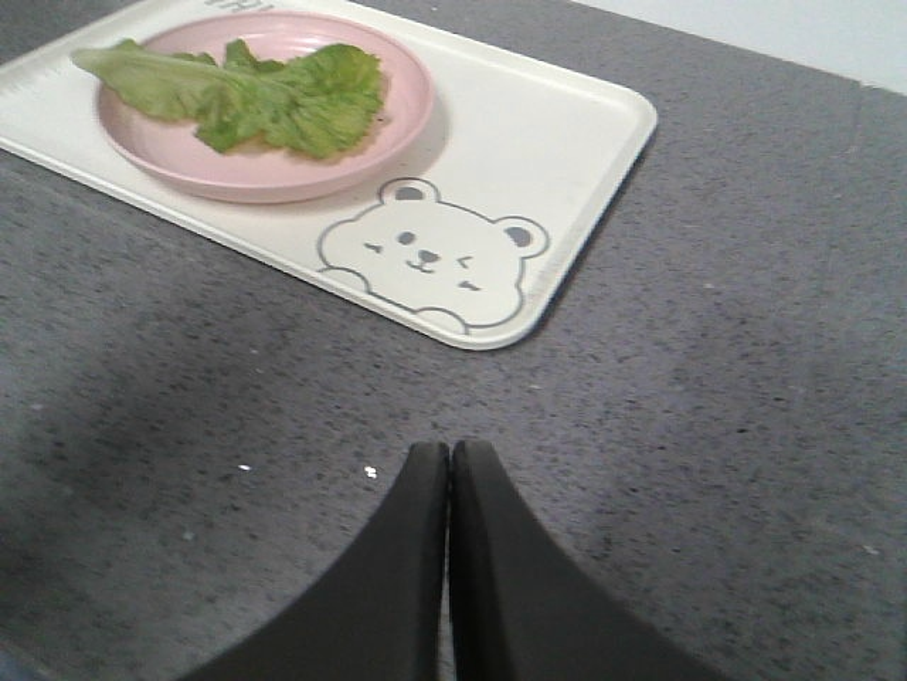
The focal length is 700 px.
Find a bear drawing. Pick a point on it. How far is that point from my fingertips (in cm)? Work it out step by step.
Where the fingertips would meet: pixel (451, 490), depth ≈ 12.0 cm
Bear drawing: pixel (423, 254), depth ≈ 38.0 cm
Forward = object depth - fingertip depth = 38.0 - 12.0 = 26.0 cm
Right of the fingertips ≈ -1.5 cm
Down from the fingertips ≈ -6.3 cm
Total distance = √(forward² + right² + down²) = √(26.0² + (-1.5)² + (-6.3)²) = 26.8 cm
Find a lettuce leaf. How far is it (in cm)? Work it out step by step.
Location: (313, 102)
Edges: (116, 92), (381, 103)
Size in the image = √((381 - 116)² + (103 - 92)²) = 265 px
Real size ≈ 15.6 cm
Depth = focal length · real size / size in the image = 700 · 15.6 / 265 = 41.2 cm
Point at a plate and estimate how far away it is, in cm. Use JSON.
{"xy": [250, 173], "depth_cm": 40.5}
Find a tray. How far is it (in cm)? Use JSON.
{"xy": [458, 241], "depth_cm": 39.0}
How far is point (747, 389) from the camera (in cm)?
33.3
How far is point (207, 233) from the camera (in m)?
0.368
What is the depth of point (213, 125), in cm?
42.3
